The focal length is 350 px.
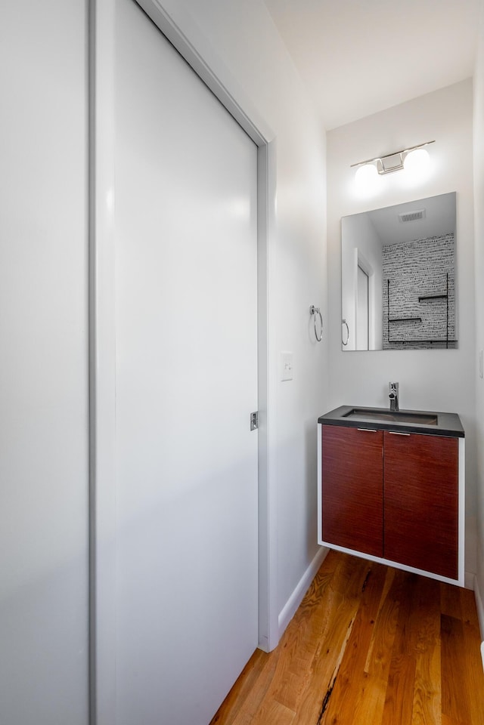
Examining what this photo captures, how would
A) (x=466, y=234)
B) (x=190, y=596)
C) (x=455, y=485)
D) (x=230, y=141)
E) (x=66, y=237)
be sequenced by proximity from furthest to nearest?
(x=466, y=234)
(x=455, y=485)
(x=230, y=141)
(x=190, y=596)
(x=66, y=237)

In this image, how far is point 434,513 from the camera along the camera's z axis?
1521mm

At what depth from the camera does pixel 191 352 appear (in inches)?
41.8

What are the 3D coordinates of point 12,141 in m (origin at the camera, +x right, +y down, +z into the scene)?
(-0.39, -0.37, 0.59)

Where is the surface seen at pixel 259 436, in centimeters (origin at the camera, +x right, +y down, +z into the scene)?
(7, 30, 144)

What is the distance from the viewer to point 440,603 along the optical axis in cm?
171

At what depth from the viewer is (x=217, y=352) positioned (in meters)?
1.18

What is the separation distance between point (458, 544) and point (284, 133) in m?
1.95

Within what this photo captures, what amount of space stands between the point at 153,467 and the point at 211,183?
90 centimetres

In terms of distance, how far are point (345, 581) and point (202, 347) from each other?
1619 millimetres

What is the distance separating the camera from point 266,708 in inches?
47.3

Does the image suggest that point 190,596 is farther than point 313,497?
No

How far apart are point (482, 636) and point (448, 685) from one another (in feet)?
1.09

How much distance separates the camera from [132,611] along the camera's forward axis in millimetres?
842

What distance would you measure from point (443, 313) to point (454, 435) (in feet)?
2.42

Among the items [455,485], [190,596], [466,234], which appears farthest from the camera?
[466,234]

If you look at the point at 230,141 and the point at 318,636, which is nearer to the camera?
the point at 230,141

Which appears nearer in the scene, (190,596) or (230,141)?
(190,596)

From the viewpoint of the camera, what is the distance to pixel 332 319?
2240 millimetres

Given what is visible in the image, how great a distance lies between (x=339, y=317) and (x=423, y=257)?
56 centimetres

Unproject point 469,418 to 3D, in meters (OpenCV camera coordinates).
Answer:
(1.19, 0.29, 1.83)

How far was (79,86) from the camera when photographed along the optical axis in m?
0.70

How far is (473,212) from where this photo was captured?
71.3 inches
